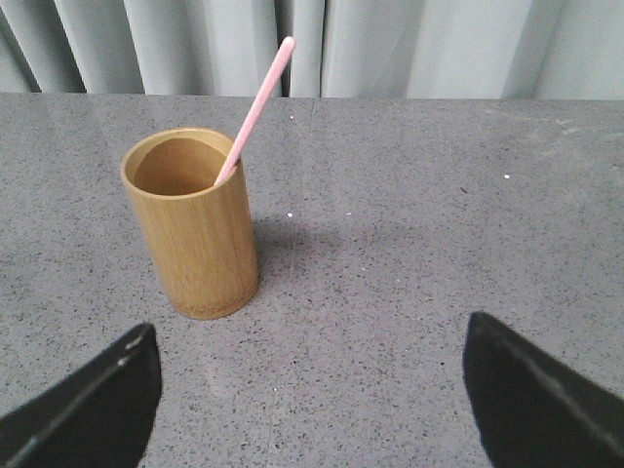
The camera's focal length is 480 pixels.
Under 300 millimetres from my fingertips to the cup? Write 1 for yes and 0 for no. 1
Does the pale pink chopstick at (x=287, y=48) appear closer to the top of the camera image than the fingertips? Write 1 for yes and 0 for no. 1.
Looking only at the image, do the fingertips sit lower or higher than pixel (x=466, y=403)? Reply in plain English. In the image, the fingertips appear higher than pixel (x=466, y=403).
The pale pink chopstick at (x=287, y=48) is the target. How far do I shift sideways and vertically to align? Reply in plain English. The planar move that aligns the end effector with the pale pink chopstick is 16 millimetres left and 68 millimetres up.
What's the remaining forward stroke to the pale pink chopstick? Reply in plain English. The forward distance from the fingertips along the tool axis to the pale pink chopstick is 175 millimetres.
